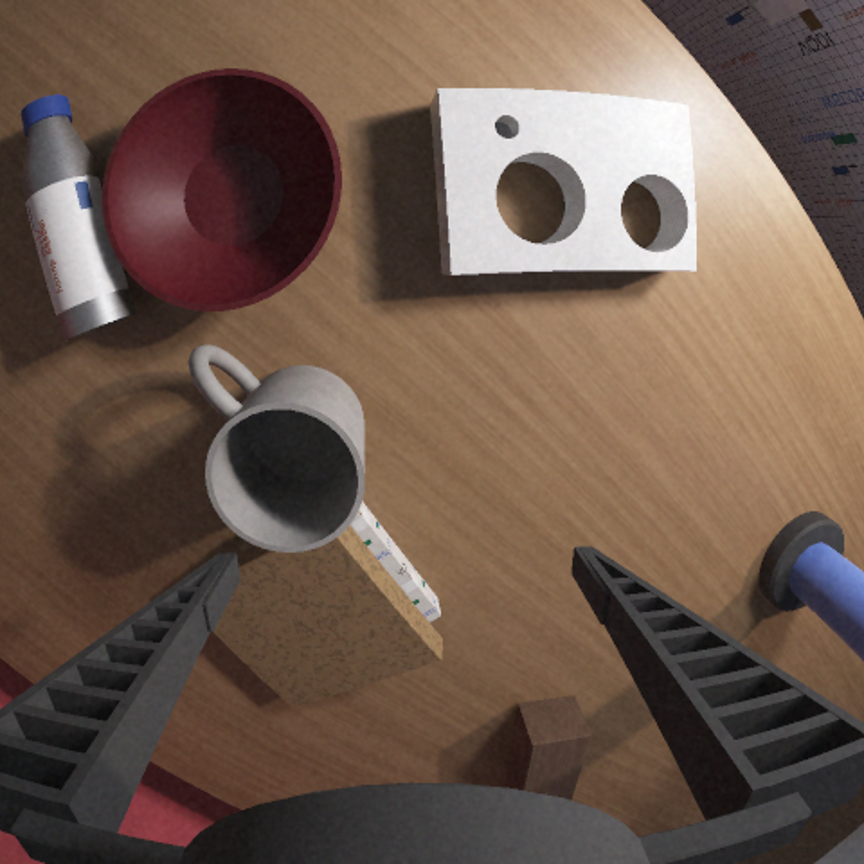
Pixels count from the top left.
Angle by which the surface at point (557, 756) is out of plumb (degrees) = 90
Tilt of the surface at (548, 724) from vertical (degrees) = 0
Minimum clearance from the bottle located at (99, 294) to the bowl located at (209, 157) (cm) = 1.1
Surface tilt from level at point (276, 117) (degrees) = 49
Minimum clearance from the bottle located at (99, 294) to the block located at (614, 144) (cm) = 17.4
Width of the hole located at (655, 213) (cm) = 4.5
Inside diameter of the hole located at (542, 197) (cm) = 5.0
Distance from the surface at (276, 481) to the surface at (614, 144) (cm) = 27.1
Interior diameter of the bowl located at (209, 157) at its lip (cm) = 11.9
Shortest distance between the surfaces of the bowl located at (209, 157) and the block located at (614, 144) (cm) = 5.1
